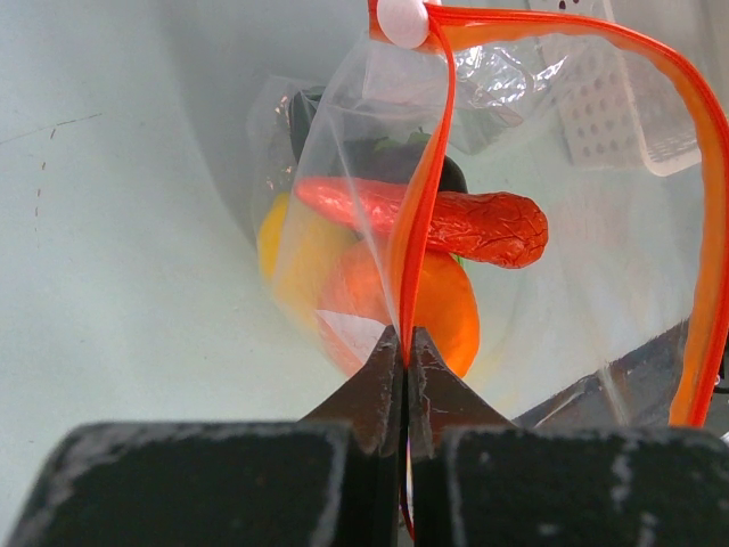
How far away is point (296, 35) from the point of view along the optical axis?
328 mm

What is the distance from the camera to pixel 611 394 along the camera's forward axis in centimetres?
41.9

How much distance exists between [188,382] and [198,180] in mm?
130

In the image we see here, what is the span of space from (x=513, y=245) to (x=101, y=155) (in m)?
0.246

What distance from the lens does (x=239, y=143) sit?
325 mm

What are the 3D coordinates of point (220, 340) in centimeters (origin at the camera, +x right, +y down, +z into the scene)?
(-9.3, 4.4, 33.2)

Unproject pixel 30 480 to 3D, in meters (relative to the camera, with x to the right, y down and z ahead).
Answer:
(-0.198, 0.123, 0.311)

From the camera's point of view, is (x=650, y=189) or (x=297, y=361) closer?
(x=297, y=361)

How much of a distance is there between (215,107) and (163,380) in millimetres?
176

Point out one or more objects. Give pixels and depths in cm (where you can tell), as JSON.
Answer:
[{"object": "yellow lemon", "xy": [292, 245]}, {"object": "white slider", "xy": [402, 21]}, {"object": "red chili", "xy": [464, 222], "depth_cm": 22.4}]

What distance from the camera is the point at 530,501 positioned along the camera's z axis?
0.099 feet

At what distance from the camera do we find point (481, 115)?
36.6 centimetres

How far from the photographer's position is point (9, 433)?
1.005 feet

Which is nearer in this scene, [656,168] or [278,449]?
[278,449]

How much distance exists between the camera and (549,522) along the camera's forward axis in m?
0.029

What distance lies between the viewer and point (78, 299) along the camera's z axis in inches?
12.18

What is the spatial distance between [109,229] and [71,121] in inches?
2.56

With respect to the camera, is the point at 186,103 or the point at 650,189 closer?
the point at 186,103
